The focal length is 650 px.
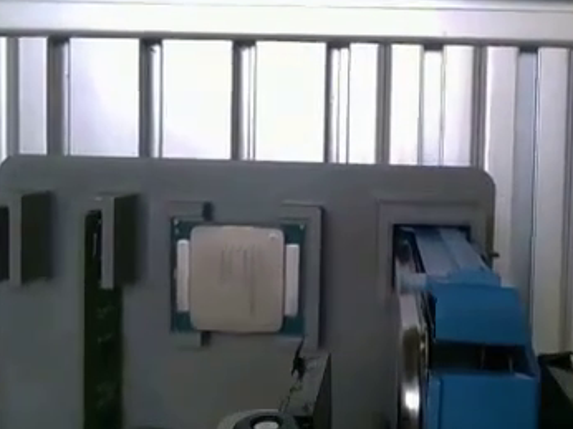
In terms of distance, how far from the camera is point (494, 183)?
0.861ft

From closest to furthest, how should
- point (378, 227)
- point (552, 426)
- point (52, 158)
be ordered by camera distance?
point (552, 426)
point (378, 227)
point (52, 158)

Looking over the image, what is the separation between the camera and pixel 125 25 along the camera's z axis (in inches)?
11.08

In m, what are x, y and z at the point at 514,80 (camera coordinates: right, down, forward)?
(0.095, -0.056, 0.259)

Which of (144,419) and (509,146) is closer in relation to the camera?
(509,146)

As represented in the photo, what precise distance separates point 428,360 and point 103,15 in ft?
0.73

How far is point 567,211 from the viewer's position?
26.2 centimetres

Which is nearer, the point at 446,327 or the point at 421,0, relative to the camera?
the point at 446,327

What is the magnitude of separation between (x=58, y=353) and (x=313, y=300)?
0.11 metres

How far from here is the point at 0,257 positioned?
26.7 cm

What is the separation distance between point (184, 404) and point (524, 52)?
207 mm

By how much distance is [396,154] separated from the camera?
0.27 metres

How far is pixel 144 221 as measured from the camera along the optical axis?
0.28 metres

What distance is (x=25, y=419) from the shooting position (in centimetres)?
29.8

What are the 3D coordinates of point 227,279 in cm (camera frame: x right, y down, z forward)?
(-2.2, 2.5, 26.3)

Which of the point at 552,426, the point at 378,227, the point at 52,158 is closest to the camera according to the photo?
the point at 552,426

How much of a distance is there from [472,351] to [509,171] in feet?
0.53

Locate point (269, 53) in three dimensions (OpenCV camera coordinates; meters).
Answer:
(-0.007, -0.068, 0.274)

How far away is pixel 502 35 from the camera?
0.26 meters

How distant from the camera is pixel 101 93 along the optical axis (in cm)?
28.6

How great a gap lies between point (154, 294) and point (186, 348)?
26 millimetres

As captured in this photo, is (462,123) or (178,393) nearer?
(462,123)

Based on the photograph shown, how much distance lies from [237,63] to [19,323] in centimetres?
14.3
